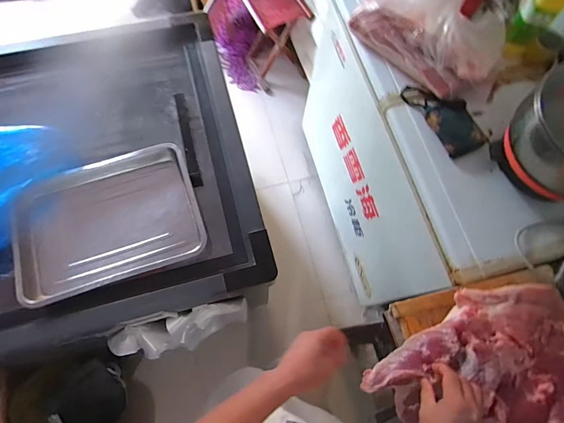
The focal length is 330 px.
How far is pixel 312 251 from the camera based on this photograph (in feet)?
6.265

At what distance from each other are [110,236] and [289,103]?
153.1cm

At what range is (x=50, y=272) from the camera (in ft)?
2.401

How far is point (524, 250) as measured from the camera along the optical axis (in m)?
0.779

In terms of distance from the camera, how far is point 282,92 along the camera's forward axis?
2054 mm

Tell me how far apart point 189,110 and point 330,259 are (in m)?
1.188

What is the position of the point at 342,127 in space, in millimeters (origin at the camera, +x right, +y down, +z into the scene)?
(233, -324, 1270)

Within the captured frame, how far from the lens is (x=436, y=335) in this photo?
25.43 inches

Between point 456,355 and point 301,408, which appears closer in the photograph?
point 456,355

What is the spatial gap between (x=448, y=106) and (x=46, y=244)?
103.0 centimetres

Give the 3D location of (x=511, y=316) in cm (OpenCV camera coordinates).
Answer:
(47.0, 21.5, 67.7)

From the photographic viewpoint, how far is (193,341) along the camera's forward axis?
105.4 centimetres

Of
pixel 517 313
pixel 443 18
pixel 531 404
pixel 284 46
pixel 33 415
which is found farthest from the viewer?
pixel 284 46

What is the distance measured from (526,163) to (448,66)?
11.64 inches

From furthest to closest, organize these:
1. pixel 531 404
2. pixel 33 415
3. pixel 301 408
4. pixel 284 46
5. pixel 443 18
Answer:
pixel 284 46, pixel 33 415, pixel 301 408, pixel 443 18, pixel 531 404

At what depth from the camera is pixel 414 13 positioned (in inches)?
33.44

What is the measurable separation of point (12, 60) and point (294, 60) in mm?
1437

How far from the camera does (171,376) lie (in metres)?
1.433

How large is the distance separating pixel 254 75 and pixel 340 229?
116.7 centimetres

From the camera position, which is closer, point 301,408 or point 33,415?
point 301,408

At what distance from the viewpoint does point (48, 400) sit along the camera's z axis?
1191 millimetres

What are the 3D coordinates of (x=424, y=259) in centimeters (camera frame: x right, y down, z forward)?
(40.2, 13.4, 93.5)

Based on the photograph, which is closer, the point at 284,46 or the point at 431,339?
the point at 431,339
